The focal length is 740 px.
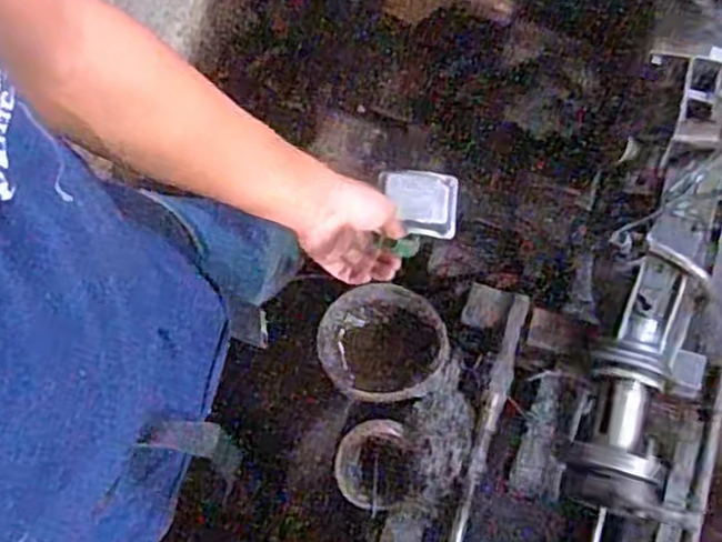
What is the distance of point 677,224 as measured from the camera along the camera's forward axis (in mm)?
664

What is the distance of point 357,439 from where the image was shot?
71.0 cm

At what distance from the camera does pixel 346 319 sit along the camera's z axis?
0.743 meters

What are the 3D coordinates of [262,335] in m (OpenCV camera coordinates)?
(-0.093, 0.062, 0.701)

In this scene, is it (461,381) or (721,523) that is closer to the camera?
(461,381)

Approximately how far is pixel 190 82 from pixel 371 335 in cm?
34.3

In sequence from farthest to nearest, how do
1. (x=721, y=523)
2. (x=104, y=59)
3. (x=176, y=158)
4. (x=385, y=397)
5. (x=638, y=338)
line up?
1. (x=721, y=523)
2. (x=385, y=397)
3. (x=638, y=338)
4. (x=176, y=158)
5. (x=104, y=59)

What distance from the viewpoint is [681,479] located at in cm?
78.1

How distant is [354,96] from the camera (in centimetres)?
138.3

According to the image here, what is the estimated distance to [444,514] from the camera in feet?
2.219

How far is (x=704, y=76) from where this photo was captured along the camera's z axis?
69.0cm

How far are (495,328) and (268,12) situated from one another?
980mm

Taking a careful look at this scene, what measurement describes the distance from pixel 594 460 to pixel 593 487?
0.024 metres

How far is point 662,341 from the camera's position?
0.654 meters

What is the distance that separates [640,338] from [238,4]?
1083 mm

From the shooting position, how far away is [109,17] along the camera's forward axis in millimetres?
419

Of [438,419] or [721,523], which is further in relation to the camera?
[721,523]

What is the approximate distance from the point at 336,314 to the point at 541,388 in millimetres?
212

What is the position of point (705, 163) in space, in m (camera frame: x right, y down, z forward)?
(0.304, -0.095, 0.652)

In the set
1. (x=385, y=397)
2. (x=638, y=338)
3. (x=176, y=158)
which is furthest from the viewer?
(x=385, y=397)

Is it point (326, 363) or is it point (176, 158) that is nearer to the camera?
point (176, 158)

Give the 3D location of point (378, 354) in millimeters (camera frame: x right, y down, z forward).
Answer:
(17, 83, 728)

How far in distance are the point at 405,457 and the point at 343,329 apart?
138 mm
